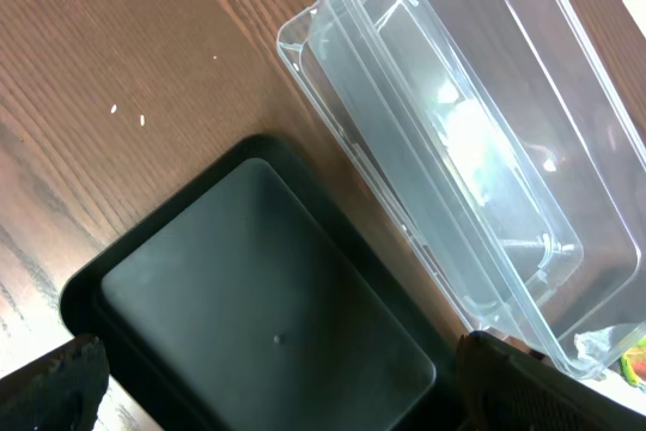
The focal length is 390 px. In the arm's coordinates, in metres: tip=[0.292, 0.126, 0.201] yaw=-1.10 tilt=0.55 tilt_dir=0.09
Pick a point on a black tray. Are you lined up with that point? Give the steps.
Black tray: at (260, 325)
Spot straight below the gripper: (217, 274)
Gap right in the image: about 0.033 m
Gap up in the image: about -0.039 m
Image right, in the arm's axes = (cos(yaw), sin(yaw)) = (cos(-1.10), sin(-1.10)) = (0.454, -0.891)
Image up, in the arm's axes = (-sin(yaw), cos(yaw)) = (0.891, 0.454)
Move = gap right * image right + gap up * image up = 0.033 * (0.454, -0.891) + (-0.039) * (0.891, 0.454) = (-0.020, -0.047) m
Target = tip + move = (0.292, 0.126) + (-0.020, -0.047) = (0.272, 0.079) m
Length of the move = sqrt((-0.020)^2 + (-0.047)^2) = 0.051 m
Lined up (within 0.02 m)? 0.051 >= 0.02, so no
